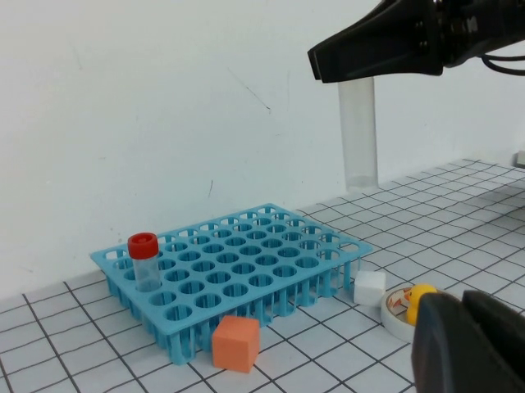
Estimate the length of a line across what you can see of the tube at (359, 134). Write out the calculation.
Real span ≈ 2.5 cm
Endpoints: (341, 136), (376, 133)
Span in the image = √((376 - 341)² + (136 - 133)²) = 35 px
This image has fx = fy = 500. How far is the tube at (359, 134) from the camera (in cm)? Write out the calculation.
Distance = focal length · real span / span in the image = 500 · 2.5 / 35 = 35.7 cm
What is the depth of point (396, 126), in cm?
102.9
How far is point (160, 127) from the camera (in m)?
0.68
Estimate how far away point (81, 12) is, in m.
0.57
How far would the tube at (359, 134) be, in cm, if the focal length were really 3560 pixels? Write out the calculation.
Distance = focal length · real span / span in the image = 3560 · 2.5 / 35 = 254.3 cm
